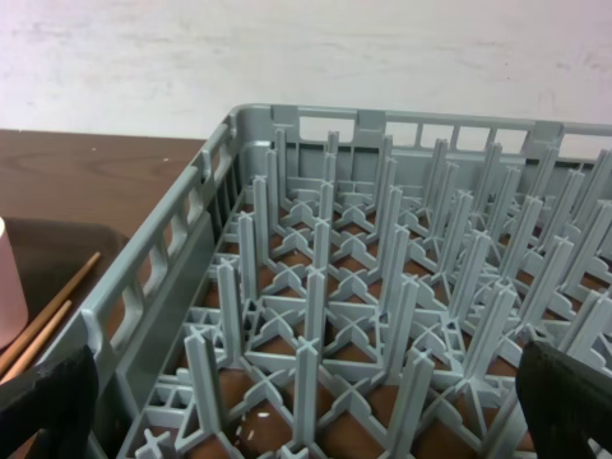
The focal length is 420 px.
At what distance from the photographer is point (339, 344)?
28.9 cm

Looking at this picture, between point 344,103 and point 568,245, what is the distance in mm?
378

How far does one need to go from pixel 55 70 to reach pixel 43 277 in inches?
14.64

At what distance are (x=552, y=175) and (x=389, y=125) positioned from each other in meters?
0.187

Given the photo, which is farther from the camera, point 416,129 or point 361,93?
point 361,93

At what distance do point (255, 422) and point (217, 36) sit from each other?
47.6 cm

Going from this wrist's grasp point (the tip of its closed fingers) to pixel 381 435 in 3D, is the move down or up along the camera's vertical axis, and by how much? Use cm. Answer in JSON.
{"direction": "down", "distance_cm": 8.4}

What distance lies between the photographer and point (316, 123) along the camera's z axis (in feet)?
1.531

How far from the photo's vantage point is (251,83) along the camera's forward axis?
22.33 inches

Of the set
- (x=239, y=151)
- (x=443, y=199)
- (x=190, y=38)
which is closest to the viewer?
(x=443, y=199)

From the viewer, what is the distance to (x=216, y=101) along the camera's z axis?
585 millimetres

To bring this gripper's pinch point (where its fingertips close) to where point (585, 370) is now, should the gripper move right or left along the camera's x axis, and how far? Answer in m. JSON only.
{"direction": "right", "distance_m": 0.051}

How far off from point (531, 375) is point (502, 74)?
1.809 feet

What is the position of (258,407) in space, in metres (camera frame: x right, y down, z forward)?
(-0.030, 0.111, 0.257)

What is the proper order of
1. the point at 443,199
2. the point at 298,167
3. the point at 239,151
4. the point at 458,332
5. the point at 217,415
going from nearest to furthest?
the point at 217,415 < the point at 458,332 < the point at 443,199 < the point at 239,151 < the point at 298,167

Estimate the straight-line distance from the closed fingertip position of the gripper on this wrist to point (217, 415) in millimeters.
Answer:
160

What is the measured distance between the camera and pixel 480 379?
0.264 metres

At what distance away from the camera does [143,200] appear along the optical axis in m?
0.472

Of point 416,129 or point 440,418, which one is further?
point 416,129

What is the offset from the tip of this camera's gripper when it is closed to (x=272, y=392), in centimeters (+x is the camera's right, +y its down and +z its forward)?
(-2.0, 6.4, 15.5)

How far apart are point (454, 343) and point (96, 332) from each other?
0.233m

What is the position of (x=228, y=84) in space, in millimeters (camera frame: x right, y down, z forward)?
(-107, -200, 571)

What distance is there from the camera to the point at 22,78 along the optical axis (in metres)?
0.590

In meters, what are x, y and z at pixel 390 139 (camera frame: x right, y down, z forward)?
(0.087, -0.093, 0.426)

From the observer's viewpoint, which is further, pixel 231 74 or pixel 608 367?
pixel 231 74

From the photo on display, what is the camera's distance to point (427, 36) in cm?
51.8

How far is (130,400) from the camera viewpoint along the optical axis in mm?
232
